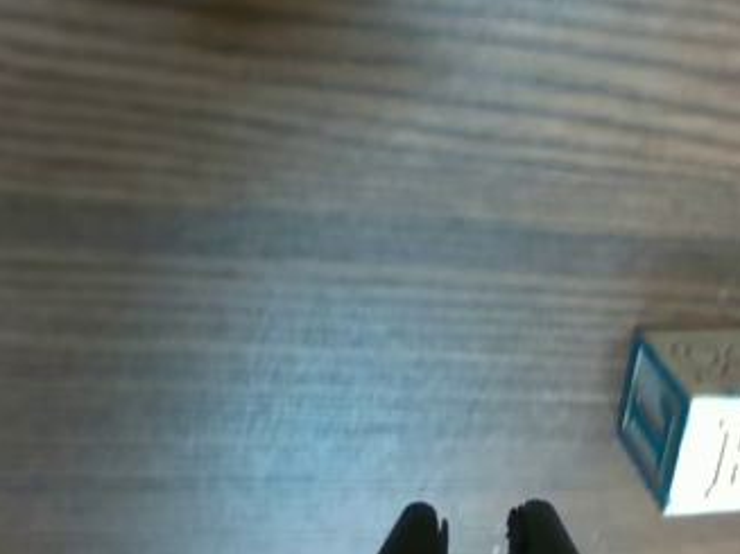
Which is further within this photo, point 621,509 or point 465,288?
point 621,509

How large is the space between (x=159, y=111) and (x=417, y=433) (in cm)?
8.8

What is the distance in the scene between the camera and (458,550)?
0.186m

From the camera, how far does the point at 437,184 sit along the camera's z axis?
0.146m

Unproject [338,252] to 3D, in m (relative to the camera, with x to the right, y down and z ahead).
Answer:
(-0.006, -0.005, 0.151)

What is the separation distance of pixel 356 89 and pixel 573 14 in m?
0.043

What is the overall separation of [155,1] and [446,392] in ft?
0.320

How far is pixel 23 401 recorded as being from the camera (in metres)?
0.162

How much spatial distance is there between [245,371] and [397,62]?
7.2 cm

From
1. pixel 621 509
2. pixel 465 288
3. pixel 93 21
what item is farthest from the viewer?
pixel 621 509

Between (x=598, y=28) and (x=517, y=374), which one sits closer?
(x=598, y=28)

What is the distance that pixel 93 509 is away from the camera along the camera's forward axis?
0.570ft

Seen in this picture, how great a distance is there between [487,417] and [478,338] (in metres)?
0.021

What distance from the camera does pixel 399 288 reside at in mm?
155

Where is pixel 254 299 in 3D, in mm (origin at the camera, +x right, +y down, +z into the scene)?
(-23, 5, 155)

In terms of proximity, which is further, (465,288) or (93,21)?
(465,288)

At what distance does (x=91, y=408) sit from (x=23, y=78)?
0.223ft

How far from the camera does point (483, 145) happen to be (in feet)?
0.471

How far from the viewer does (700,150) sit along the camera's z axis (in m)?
0.145

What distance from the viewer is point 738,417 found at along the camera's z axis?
136 mm

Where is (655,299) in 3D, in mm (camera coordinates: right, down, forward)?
(64, 5, 159)

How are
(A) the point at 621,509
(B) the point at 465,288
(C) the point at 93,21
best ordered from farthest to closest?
(A) the point at 621,509 > (B) the point at 465,288 > (C) the point at 93,21

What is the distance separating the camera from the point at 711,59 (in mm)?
138
